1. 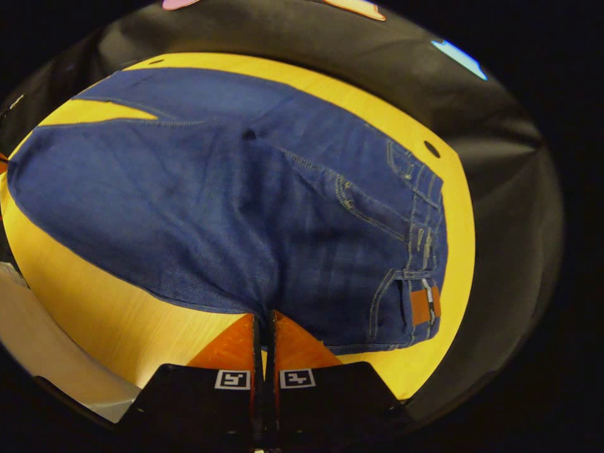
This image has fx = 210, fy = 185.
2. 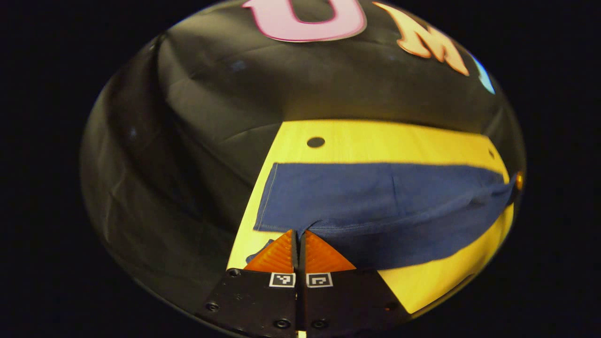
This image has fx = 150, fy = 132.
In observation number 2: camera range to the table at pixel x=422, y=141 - 12.5 in
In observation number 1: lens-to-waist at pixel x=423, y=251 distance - 9.0 in
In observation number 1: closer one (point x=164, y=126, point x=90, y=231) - point x=90, y=231
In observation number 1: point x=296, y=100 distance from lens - 11.0 in
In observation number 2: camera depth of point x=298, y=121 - 18.3 in
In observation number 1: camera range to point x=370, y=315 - 7.2 in
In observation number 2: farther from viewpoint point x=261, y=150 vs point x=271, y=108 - point x=261, y=150
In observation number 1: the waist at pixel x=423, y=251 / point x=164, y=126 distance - 15.4 in
